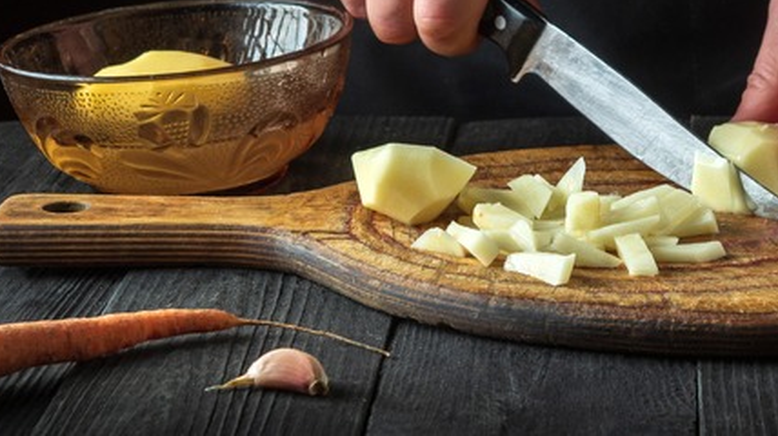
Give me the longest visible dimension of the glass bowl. approximately 0.160 m
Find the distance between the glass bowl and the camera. approximately 1.184 m
